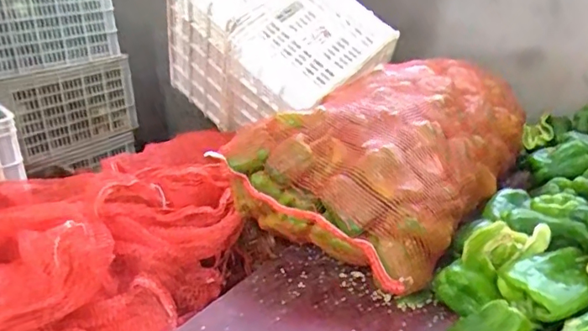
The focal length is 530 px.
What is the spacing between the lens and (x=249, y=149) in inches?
37.37

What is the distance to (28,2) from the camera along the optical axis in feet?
5.061

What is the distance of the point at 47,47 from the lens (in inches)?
63.68

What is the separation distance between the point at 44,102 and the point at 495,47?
134.3 cm

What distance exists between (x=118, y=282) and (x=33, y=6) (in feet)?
3.183

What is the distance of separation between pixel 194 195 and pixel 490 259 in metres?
0.661

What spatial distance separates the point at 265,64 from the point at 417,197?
1.806 ft

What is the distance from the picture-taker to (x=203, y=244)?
1077 millimetres

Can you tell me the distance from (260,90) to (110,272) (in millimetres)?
562

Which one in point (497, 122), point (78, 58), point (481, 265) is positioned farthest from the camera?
point (78, 58)

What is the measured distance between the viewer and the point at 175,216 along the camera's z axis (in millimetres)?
1124

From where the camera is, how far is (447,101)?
0.982 metres

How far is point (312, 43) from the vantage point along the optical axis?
1251 millimetres

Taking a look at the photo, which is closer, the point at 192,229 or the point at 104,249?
the point at 104,249

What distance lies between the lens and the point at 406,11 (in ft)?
4.575

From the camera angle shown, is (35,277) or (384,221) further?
(35,277)

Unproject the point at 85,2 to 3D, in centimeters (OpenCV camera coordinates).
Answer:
(-61.7, -48.3, 156.2)

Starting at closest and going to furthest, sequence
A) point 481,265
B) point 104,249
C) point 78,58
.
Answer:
point 481,265 < point 104,249 < point 78,58

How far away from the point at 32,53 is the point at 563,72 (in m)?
1.485

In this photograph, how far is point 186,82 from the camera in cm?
165.9

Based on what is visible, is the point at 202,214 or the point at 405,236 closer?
the point at 405,236

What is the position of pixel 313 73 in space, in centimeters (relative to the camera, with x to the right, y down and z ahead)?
(4.6, -21.4, 123.2)

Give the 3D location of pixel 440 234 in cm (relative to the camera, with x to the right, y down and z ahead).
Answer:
(22.9, 10.8, 82.7)
